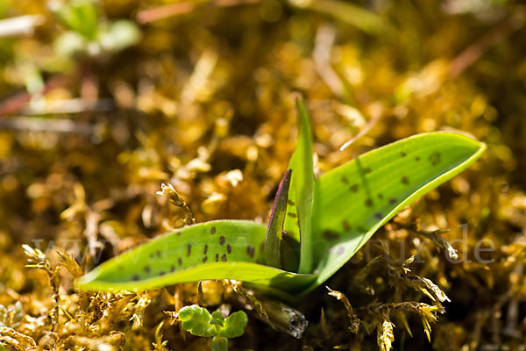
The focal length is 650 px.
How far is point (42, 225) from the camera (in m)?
0.19
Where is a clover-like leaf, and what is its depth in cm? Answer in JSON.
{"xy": [197, 321], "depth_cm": 13.7}
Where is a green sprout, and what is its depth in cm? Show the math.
Location: (298, 219)
Endpoints: (81, 286), (484, 146)
Size in pixels = sqrt((484 - 81)**2 + (286 - 146)**2) = 427 px
Physical size ~ 9.4 cm
Distance from the camera = focal length * physical size / size in pixels = 650 * 9.4 / 427 = 14.3 cm
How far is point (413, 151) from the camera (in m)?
0.14
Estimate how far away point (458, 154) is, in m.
0.14
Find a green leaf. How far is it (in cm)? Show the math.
Location: (195, 261)
Endpoints: (79, 278), (310, 275)
Size in pixels = sqrt((310 - 79)**2 + (278 - 275)**2) = 231 px
Physical size ~ 4.6 cm
Distance from the camera = focal length * physical size / size in pixels = 650 * 4.6 / 231 = 12.9 cm
